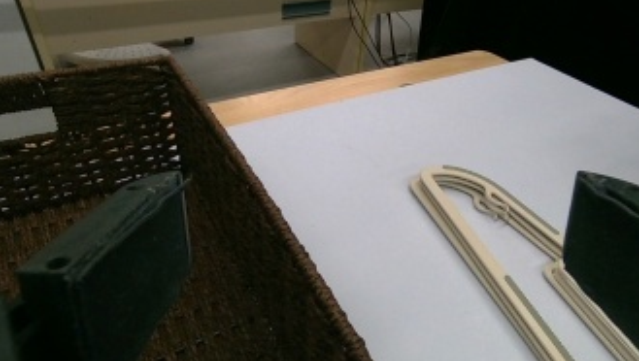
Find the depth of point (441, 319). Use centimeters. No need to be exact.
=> About 30 cm
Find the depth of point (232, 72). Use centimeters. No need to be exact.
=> About 192 cm
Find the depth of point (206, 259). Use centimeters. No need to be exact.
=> About 33 cm
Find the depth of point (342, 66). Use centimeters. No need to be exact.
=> About 192 cm
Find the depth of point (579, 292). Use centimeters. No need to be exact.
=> About 32 cm
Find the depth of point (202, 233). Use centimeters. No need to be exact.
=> About 34 cm
